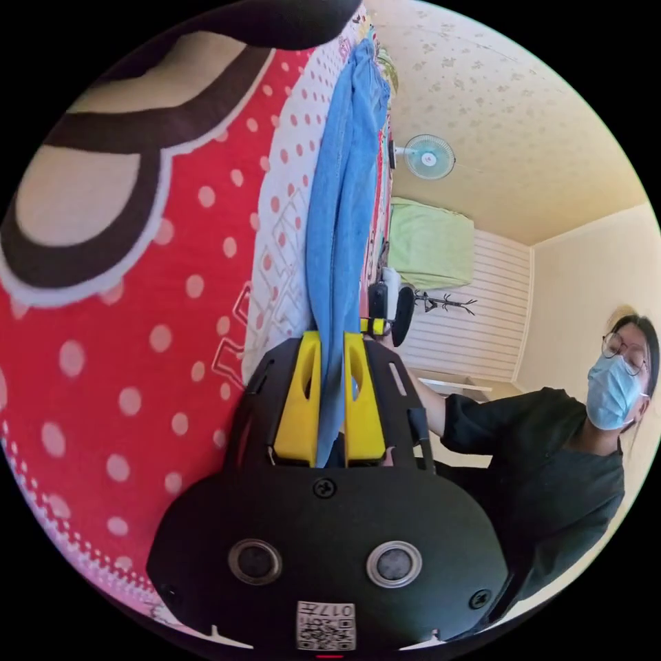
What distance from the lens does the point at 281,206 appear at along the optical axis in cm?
10.4

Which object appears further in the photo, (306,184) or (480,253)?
(480,253)

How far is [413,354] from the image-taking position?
8.316 ft

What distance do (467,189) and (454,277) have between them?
1.010 metres

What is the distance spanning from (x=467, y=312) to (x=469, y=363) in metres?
0.716

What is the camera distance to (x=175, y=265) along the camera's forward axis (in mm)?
52

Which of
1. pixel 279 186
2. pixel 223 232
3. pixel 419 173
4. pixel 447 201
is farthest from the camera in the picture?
pixel 447 201

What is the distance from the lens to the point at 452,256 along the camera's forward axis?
189.6 cm

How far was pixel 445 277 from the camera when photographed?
2.000 meters

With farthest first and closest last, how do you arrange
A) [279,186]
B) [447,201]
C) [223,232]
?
[447,201] → [279,186] → [223,232]

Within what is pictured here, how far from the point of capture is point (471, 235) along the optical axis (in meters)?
1.770

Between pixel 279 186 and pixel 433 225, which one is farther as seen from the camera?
pixel 433 225

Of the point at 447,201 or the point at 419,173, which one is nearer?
the point at 419,173

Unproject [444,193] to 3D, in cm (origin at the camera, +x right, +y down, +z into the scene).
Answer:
(114.9, -149.5, 148.4)

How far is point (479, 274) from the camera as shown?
204.4cm

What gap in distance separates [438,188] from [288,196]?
7.275ft

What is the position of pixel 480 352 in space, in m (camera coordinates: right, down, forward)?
(2.050, 0.203, 2.261)

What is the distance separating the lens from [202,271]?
64 mm

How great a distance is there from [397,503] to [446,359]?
2864 mm

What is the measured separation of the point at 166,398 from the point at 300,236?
0.435 ft

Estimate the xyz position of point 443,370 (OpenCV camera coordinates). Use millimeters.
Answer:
(1550, 458, 2478)

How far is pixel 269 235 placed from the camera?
0.100 meters

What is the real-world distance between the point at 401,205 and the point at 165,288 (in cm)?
246.9
